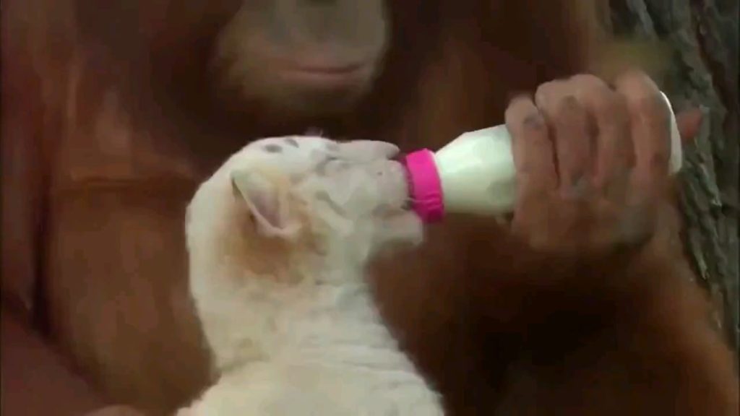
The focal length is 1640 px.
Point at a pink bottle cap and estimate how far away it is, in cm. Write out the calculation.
Pixel: (425, 185)
Opposite edges: (418, 150), (432, 222)
Size in the image = √((432 - 418)² + (222 - 150)²) = 73 px
Real size ≈ 4.2 cm
Depth = focal length · real size / size in the image = 1640 · 4.2 / 73 = 94.4 cm
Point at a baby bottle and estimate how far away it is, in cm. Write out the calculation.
Pixel: (478, 172)
Opposite edges: (409, 185), (678, 137)
Size in the image = √((678 - 409)² + (185 - 137)²) = 273 px
Real size ≈ 15.6 cm
Depth = focal length · real size / size in the image = 1640 · 15.6 / 273 = 93.7 cm
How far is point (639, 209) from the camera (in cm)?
99.3
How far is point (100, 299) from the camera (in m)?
1.122
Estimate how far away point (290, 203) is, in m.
0.913
